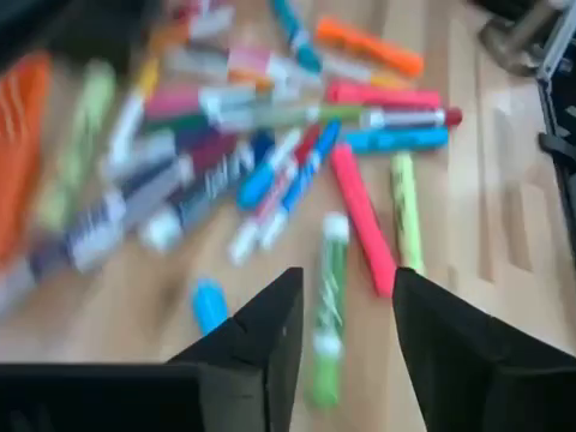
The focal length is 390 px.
Estimate the real-world distance between the spot at (479,72) and the spot at (515,117). Use a full sentence.
Answer:
The spot at (515,117) lies at a distance from the spot at (479,72) of about 2.9 in.
Distance of the spot at (479,72) from the lens? Use a full sentence.
Answer:
The z-distance from the camera to the spot at (479,72) is 18.3 in.
Determine whether the spot at (352,327) is located at a distance greater than 4 in from the camera. Return a boolean.
Answer:
True
